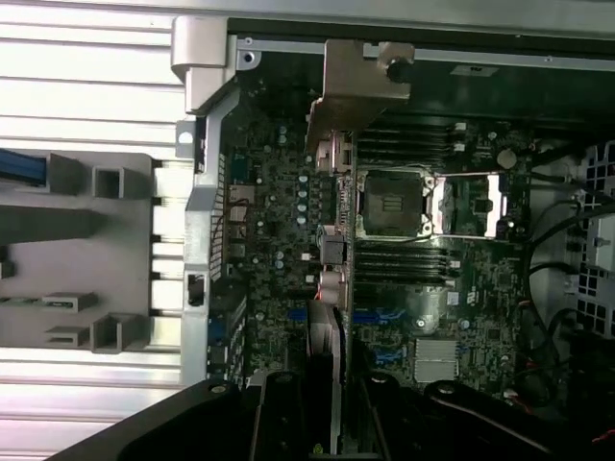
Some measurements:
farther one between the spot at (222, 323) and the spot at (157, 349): The spot at (157, 349)
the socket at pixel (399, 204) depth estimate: 38.2cm
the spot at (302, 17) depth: 39.4cm
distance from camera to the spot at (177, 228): 40.2cm
